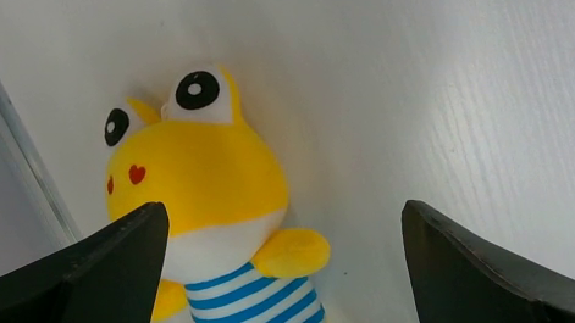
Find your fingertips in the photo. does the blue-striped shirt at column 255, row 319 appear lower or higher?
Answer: lower
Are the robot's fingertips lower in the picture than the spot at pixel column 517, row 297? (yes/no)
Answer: no
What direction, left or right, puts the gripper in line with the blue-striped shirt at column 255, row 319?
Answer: left
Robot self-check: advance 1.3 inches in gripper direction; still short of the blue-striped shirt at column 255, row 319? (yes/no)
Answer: no
